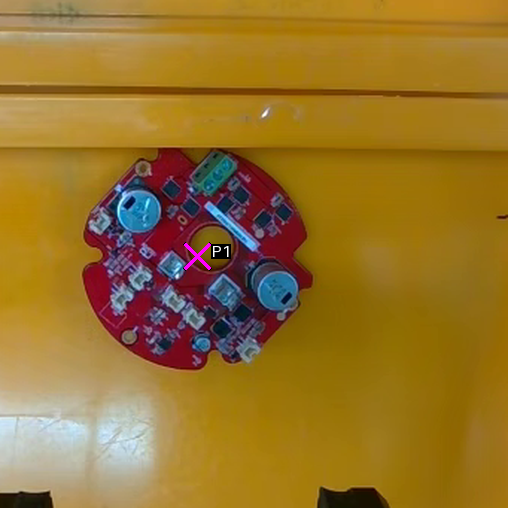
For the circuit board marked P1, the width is 9.1 centimetres.
